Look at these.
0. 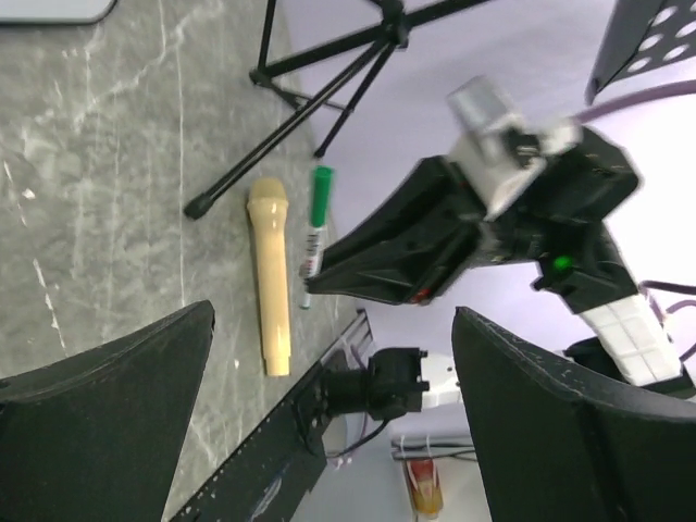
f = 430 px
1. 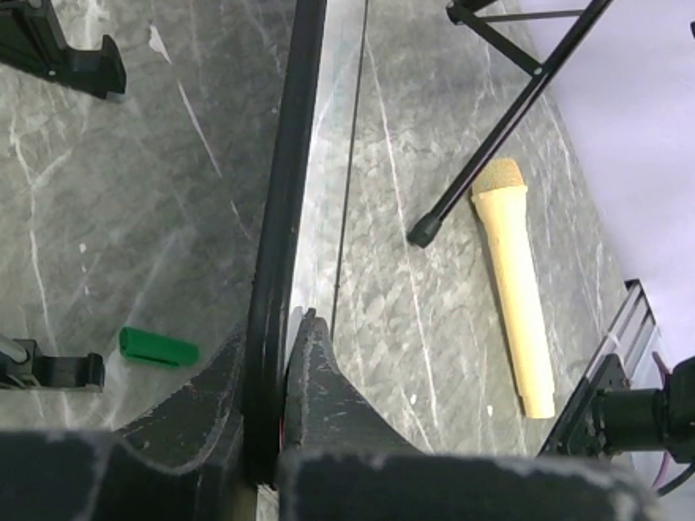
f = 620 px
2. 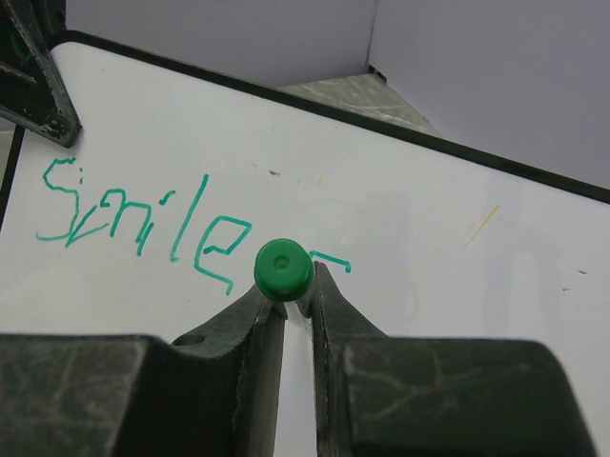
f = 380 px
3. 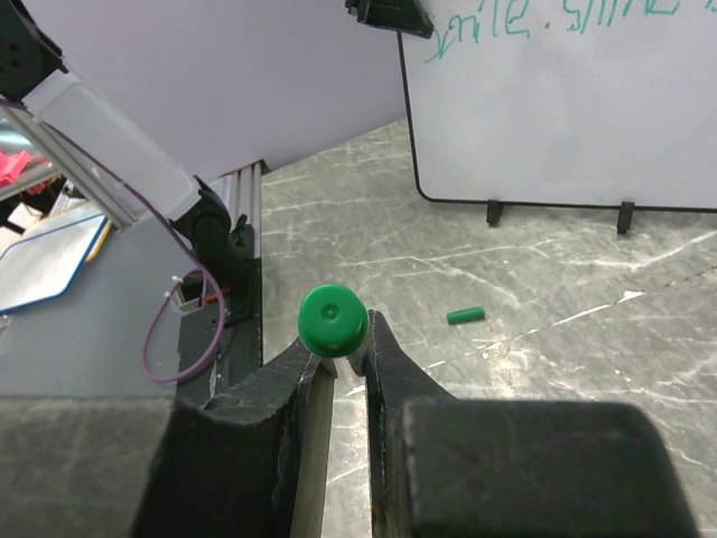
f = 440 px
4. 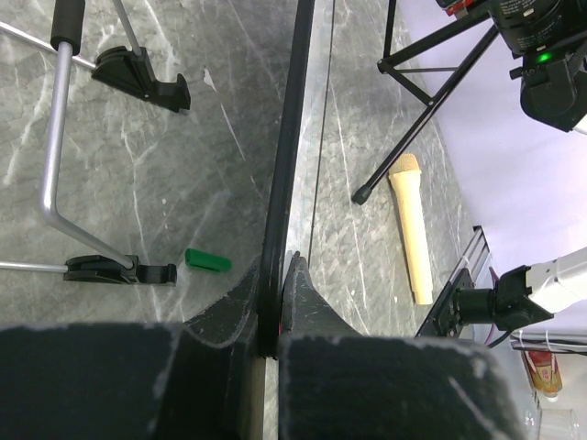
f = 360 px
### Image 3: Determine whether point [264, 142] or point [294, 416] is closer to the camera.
point [294, 416]

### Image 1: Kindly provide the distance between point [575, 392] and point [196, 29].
about 52.5 cm

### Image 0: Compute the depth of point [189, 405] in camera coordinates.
about 12.8 cm

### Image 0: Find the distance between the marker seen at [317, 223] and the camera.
about 25.2 cm

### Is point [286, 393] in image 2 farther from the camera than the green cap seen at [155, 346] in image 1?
no

